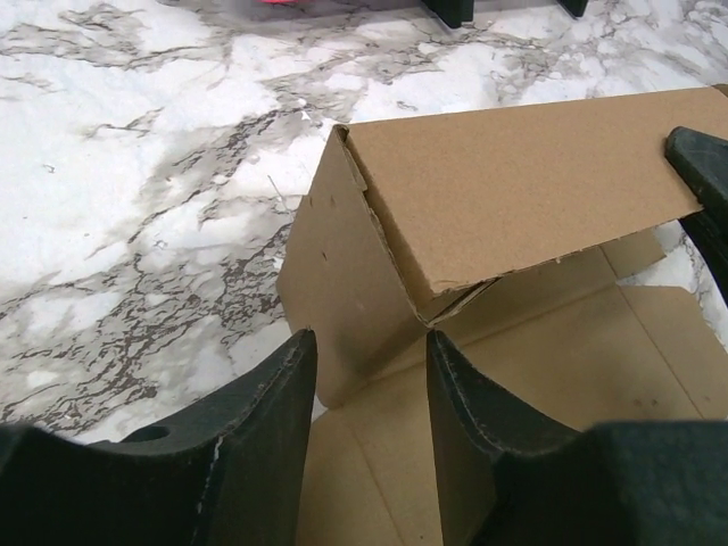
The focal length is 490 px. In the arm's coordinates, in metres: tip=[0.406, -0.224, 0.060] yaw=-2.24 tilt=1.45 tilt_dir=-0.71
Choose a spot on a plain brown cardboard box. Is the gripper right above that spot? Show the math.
Plain brown cardboard box: pixel (478, 216)
Going straight down, the gripper lands at: (369, 340)
Gap right in the picture ~ 0.012 m
Gap up in the picture ~ 0.015 m
Picture right, in the arm's axes = (cos(yaw), sin(yaw)) = (cos(-2.24), sin(-2.24)) = (-0.620, -0.784)
Picture up, in the arm's axes = (-sin(yaw), cos(yaw)) = (0.784, -0.620)
Move = gap right * picture right + gap up * picture up = 0.012 * (-0.620, -0.784) + 0.015 * (0.784, -0.620) = (0.004, -0.019) m
Goal = tip + move = (0.406, -0.224) + (0.004, -0.019) = (0.410, -0.243) m
Distance to move = sqrt(0.004**2 + (-0.019)**2) = 0.019 m
Lined up (within 0.02 m)? 0.019 < 0.02, so yes
